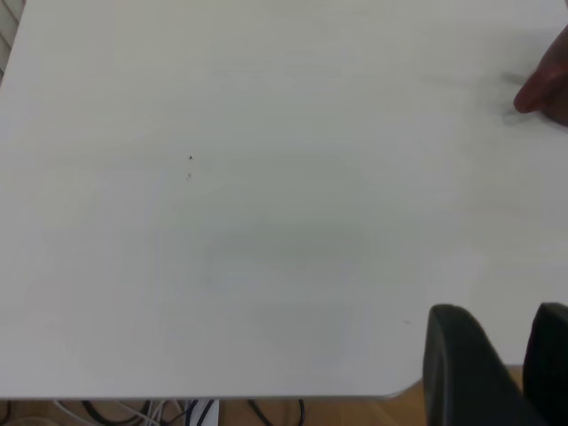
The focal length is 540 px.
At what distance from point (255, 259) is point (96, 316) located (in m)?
0.149

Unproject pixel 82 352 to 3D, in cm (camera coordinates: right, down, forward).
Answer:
(-17.8, 11.5, 47.2)

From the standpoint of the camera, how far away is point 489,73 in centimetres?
59.1

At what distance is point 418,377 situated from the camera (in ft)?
1.481

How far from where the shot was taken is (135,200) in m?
0.536

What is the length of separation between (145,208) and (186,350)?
5.84 inches

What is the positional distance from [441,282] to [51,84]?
46.3cm

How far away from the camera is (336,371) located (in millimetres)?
457

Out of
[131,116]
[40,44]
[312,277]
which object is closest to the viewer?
[312,277]

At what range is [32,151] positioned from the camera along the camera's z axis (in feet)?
1.857

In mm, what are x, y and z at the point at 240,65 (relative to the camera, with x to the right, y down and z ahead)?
(-56, -172, 608)

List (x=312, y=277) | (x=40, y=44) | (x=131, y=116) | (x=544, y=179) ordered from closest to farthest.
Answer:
(x=312, y=277) → (x=544, y=179) → (x=131, y=116) → (x=40, y=44)

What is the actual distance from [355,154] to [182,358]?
0.258 m

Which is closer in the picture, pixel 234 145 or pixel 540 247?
pixel 540 247

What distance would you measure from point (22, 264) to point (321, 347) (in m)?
0.287

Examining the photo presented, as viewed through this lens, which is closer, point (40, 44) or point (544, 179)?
point (544, 179)

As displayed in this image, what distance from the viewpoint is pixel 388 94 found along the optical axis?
58.4cm

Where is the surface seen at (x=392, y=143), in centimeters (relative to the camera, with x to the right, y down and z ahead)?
(10.5, -7.8, 55.6)

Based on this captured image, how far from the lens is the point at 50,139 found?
572 millimetres

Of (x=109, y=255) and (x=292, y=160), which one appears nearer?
(x=109, y=255)

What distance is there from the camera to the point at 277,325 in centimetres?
47.6

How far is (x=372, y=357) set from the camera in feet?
1.514

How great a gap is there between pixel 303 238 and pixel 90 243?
201 mm
